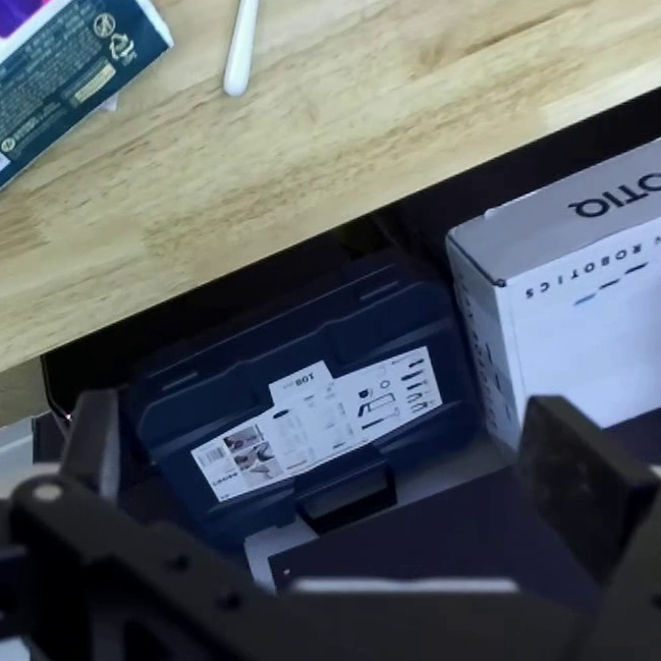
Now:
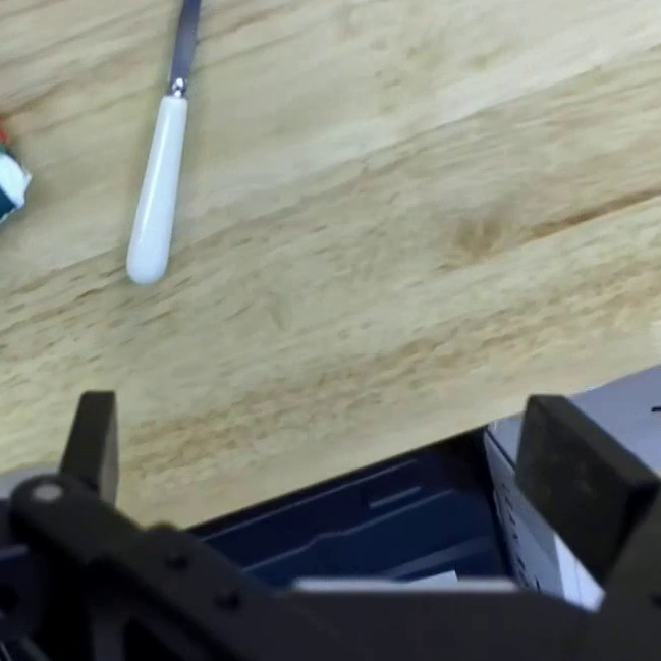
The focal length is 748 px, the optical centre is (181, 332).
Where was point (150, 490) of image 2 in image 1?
[233, 237]
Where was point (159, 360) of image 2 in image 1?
[240, 147]
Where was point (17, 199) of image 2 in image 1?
[170, 43]
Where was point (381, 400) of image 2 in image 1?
[374, 168]
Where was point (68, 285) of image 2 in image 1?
[187, 100]
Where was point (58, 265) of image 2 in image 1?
[181, 87]
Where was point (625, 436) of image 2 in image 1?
[549, 225]
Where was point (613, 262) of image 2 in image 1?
[513, 69]
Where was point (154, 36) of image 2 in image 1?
out of view
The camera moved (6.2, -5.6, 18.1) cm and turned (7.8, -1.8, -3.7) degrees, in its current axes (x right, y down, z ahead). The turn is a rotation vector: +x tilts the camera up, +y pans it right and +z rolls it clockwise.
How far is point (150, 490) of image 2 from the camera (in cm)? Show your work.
Match in image 1: (233, 237)
Lens distortion: small
Without the rotation = (233, 237) rotated by (-7.8, 1.8, 3.7) degrees = (259, 343)
Parallax in y = 343 - 490 = -147 px
Pixels from centre = 343 - 332 = 11 px
Depth = (focal length · move down - pixels from centre · move ahead) / parallax = (748 · (-5.6) - 11 · 18.1) / (-147) = (-4188.8 - 199.1) / (-147) = -4387.9 / (-147) = 29.8 cm
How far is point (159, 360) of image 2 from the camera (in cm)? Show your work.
Match in image 1: (240, 147)
Lens distortion: small
Without the rotation = (240, 147) rotated by (-7.8, 1.8, 3.7) degrees = (270, 257)
Parallax in x = 270 - 159 = 111 px
Pixels from centre = 270 - 181 = 89 px
Depth = (focal length · move right - pixels from centre · move ahead) / parallax = (748 · 6.2 - 89 · 18.1) / 111 = (4637.6 - 1610.9) / 111 = 3026.7 / 111 = 27.3 cm
